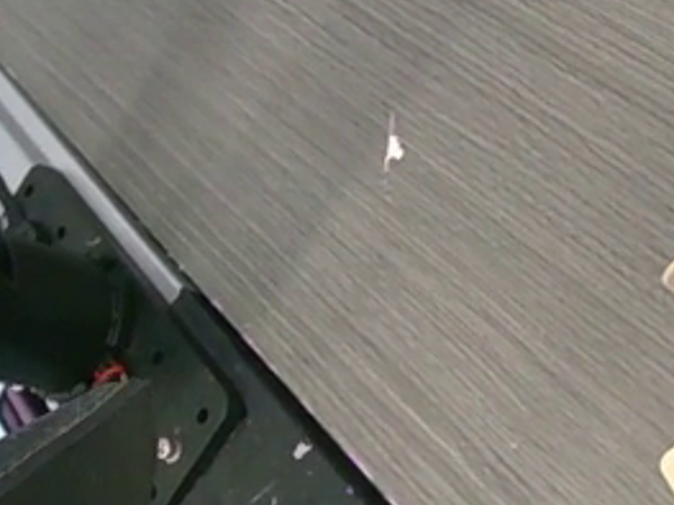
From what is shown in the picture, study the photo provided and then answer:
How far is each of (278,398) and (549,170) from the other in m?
0.142

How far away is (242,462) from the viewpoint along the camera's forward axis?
44.3cm

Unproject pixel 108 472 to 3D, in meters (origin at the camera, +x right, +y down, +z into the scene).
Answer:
(-0.027, 0.027, 0.137)

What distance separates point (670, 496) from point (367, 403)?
0.125 metres

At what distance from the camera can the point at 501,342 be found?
37.8 cm

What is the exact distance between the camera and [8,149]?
60.5cm

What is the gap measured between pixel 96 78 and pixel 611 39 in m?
0.288

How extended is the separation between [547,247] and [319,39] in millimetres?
154

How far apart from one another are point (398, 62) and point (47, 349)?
0.597ft

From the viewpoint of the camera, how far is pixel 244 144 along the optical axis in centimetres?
48.9

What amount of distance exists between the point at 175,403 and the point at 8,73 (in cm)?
25.5

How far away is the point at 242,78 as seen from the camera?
0.501 meters

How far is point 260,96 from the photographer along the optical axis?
490 millimetres

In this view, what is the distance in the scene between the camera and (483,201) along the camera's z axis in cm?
39.9

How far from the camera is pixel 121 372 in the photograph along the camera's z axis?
48.1cm

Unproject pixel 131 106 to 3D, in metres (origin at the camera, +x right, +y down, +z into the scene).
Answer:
(-0.096, -0.069, 0.548)

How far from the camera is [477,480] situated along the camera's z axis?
0.371 m

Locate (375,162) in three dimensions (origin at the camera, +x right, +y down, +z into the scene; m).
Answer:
(0.016, -0.035, 0.437)
